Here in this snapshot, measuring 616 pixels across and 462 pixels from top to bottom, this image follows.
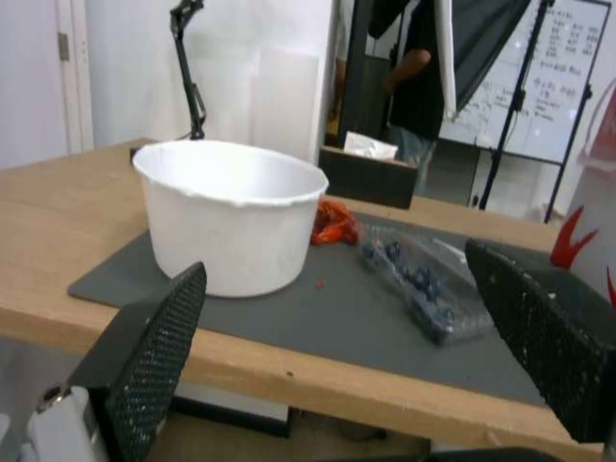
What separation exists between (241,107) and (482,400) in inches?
30.93

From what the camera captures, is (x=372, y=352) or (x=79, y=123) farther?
(x=79, y=123)

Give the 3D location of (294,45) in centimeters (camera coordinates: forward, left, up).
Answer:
(81.6, 2.3, 37.0)

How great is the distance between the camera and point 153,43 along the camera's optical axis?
856 mm

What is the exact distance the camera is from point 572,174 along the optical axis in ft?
7.851

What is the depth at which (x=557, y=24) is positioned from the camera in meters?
2.039

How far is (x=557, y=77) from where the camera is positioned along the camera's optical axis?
83.22 inches

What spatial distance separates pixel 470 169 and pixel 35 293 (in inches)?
107.36

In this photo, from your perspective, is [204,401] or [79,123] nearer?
[79,123]

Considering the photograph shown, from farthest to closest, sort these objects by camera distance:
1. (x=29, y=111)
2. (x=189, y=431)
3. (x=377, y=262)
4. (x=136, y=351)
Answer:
(x=189, y=431) → (x=29, y=111) → (x=377, y=262) → (x=136, y=351)

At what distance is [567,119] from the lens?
2.167 meters

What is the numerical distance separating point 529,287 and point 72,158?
802 mm

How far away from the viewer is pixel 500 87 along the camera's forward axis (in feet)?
7.083

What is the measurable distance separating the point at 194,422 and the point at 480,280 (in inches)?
48.32

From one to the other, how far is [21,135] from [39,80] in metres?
0.099

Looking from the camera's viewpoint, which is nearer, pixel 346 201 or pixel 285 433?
pixel 346 201

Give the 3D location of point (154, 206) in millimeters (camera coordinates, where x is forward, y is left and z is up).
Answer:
(310, 149, 19)

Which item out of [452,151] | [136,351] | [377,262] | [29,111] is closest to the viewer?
[136,351]

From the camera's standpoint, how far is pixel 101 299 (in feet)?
0.980

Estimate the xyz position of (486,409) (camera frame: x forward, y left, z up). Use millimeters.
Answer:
(266, -160, -116)

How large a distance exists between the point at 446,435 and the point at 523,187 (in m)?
2.801

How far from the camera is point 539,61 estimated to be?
2108mm

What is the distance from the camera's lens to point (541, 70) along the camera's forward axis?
2.114 meters
